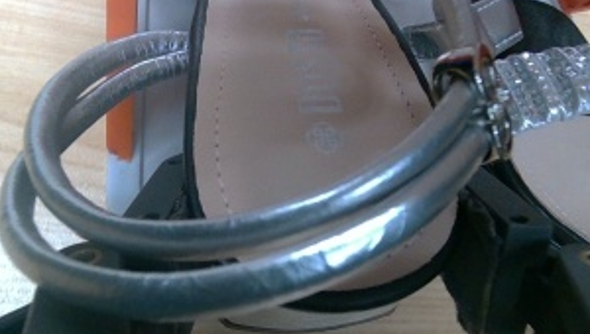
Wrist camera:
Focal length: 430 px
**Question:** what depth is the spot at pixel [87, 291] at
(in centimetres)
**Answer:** 6.1 centimetres

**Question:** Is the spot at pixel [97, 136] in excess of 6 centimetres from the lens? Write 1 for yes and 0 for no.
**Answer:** 1

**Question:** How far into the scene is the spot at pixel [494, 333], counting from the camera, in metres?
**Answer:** 0.081 metres

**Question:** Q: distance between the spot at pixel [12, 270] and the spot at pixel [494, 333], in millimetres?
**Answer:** 118 millimetres

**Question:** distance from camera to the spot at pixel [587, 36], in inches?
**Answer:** 10.6 inches

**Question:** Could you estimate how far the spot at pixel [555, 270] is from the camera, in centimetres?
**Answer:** 7.3 centimetres

